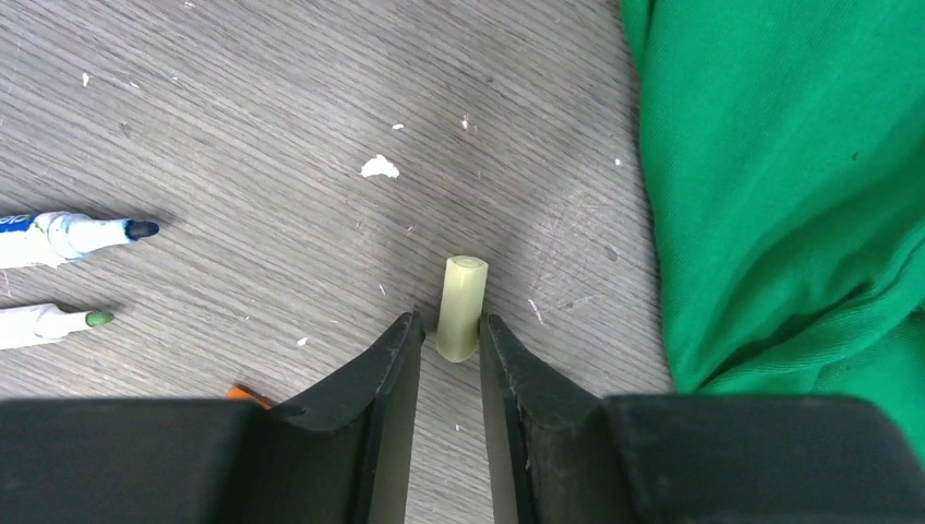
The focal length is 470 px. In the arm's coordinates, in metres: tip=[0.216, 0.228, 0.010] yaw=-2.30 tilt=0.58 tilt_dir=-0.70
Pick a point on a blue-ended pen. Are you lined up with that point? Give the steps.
Blue-ended pen: at (49, 239)
Going straight down, the gripper lands at: (447, 324)
Gap right in the picture: about -0.110 m
Gap up in the picture: about 0.030 m
Picture right, in the arm's axes = (cos(yaw), sin(yaw)) = (cos(-2.30), sin(-2.30)) = (-0.666, -0.746)
Picture up, in the arm's axes = (-sin(yaw), cos(yaw)) = (0.746, -0.666)
Move = gap right * picture right + gap up * picture up = -0.110 * (-0.666, -0.746) + 0.030 * (0.746, -0.666) = (0.096, 0.062) m
Target = tip + move = (0.216, 0.228) + (0.096, 0.062) = (0.312, 0.290) m
Length of the move = sqrt(0.096^2 + 0.062^2) = 0.114 m
Lined up (within 0.02 m)? 0.114 >= 0.02, so no
